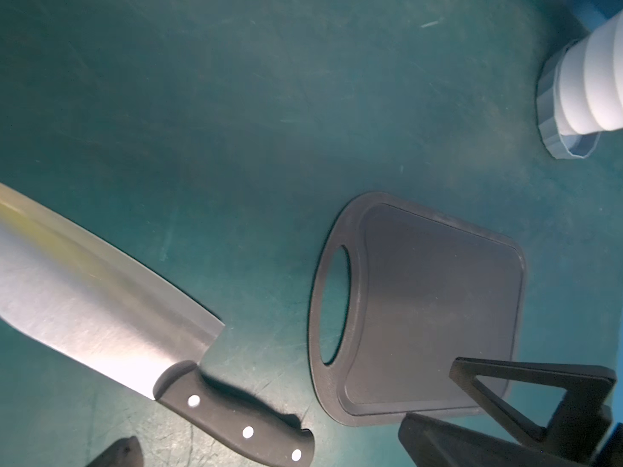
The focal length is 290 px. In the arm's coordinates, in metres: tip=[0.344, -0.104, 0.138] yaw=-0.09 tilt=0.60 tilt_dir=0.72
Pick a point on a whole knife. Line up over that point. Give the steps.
Whole knife: at (124, 319)
Where the gripper would land: (207, 338)
Offset right in the image: about -0.052 m
Offset up in the image: about 0.017 m
Image right, in the arm's axes = (cos(yaw), sin(yaw)) = (cos(-0.09), sin(-0.09)) = (0.996, -0.090)
Image up, in the arm's axes = (-sin(yaw), cos(yaw)) = (0.090, 0.996)
Move = offset right * image right + offset up * image up = -0.052 * (0.996, -0.090) + 0.017 * (0.090, 0.996) = (-0.050, 0.022) m
Goal = tip + move = (0.344, -0.104) + (-0.050, 0.022) = (0.294, -0.082) m
Distance to move = sqrt((-0.050)^2 + 0.022^2) = 0.055 m
Already lined up (within 0.02 m)? 0.055 >= 0.02, so no
